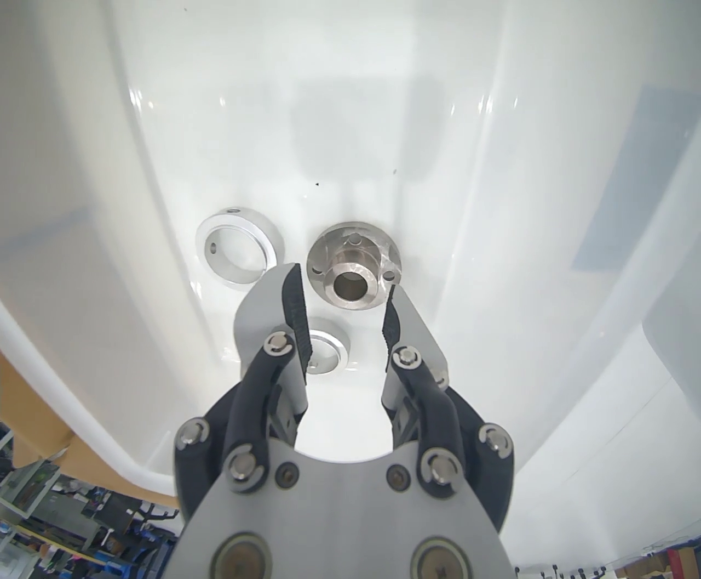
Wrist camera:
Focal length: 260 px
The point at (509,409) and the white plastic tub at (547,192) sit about 18.7 cm from each other.
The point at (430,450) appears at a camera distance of 6.1 cm.
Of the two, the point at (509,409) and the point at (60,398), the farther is the point at (509,409).
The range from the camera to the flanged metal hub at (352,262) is 13.5 cm.
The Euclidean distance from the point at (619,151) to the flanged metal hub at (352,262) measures 13.7 cm.
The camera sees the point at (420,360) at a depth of 8.9 cm.
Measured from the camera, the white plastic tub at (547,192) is 12.6 cm away.
